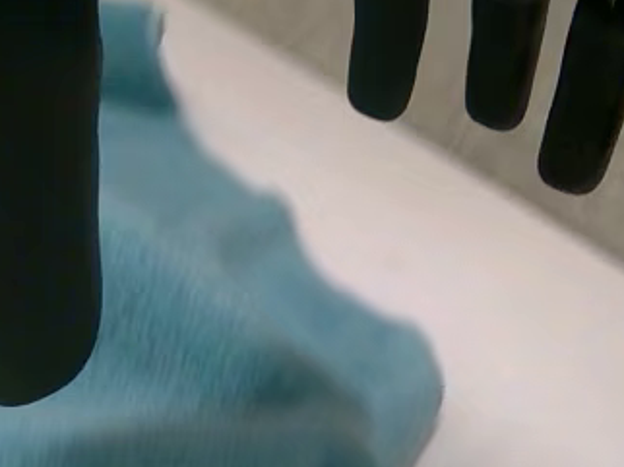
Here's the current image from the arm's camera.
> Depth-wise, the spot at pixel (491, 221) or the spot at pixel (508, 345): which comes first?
spot at pixel (508, 345)
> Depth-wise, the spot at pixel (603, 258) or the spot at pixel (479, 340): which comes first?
spot at pixel (479, 340)
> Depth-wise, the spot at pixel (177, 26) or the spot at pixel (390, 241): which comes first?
spot at pixel (390, 241)
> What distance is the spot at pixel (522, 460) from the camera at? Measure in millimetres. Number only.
386
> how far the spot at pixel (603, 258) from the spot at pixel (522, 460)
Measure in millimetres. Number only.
314
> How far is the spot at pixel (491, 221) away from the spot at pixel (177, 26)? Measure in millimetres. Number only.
396
